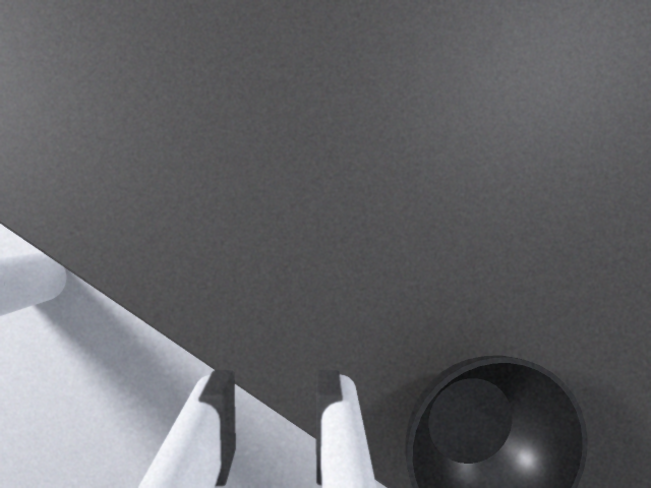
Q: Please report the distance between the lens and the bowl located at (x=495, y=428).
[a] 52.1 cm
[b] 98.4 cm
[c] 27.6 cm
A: c
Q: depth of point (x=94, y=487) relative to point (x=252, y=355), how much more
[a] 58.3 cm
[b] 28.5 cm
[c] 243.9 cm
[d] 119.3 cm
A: a
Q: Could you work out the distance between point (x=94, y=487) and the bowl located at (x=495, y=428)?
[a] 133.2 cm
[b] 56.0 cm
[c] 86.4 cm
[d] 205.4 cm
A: c
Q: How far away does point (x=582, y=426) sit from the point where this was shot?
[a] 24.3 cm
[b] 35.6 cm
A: a
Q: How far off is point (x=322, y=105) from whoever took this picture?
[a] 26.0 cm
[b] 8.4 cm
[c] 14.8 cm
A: a
